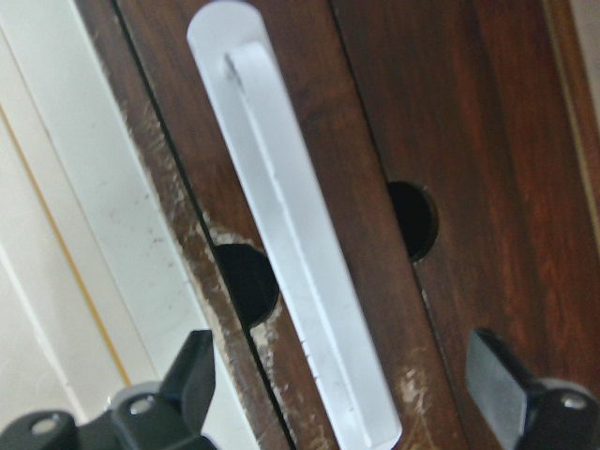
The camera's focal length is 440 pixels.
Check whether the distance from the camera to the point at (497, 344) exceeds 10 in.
No.
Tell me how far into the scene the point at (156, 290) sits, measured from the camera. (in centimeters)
18.2
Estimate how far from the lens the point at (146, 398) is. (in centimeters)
10.7
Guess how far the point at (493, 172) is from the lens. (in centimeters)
20.3
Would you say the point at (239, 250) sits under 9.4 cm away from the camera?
No.
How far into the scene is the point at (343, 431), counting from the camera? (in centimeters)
19.4
